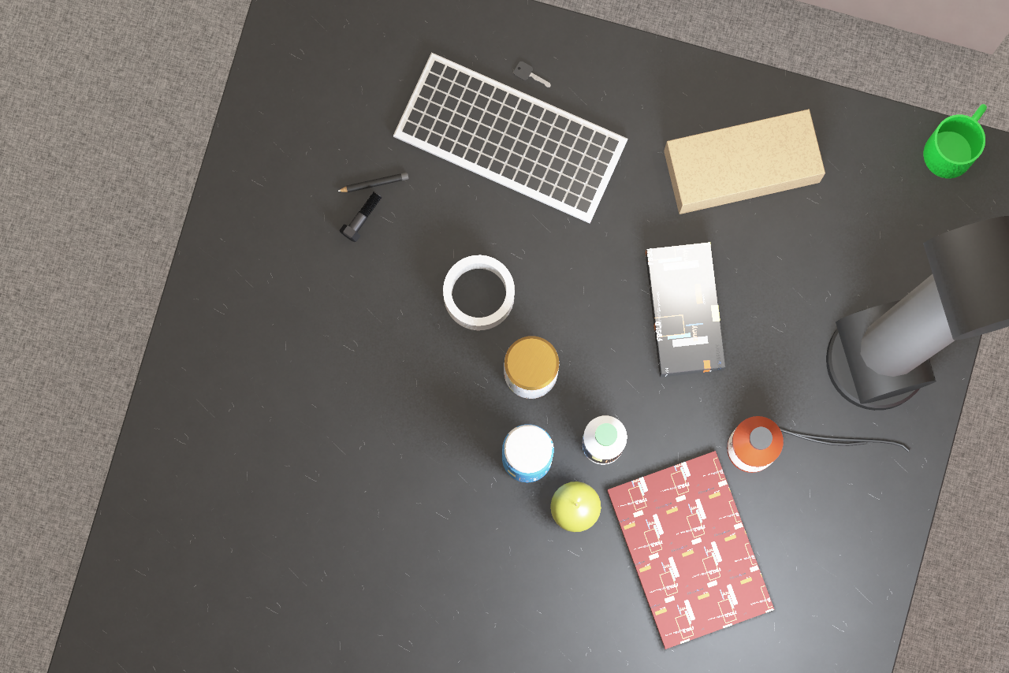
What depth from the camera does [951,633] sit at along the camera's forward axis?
15.799ft

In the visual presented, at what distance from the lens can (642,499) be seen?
3916 millimetres

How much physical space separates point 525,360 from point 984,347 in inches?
51.29

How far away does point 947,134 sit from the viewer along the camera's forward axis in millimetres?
3997

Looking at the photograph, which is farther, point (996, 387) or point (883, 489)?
point (996, 387)

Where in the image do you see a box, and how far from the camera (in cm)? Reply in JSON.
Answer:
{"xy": [744, 161], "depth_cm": 392.2}

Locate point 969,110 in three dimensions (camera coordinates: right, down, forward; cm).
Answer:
(80.4, -39.1, 493.5)

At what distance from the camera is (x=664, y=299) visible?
3.932m

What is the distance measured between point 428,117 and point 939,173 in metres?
0.717

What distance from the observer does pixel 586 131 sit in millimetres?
3983

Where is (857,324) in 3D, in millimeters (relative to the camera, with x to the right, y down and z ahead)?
(473, -16, 3825)

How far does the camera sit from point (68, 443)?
4854mm

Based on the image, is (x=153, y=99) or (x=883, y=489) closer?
(x=883, y=489)

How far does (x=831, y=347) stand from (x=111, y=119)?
1558mm

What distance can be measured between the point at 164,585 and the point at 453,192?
2.218 feet

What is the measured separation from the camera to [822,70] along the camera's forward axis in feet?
16.218

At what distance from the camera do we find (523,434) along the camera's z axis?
380.3 centimetres
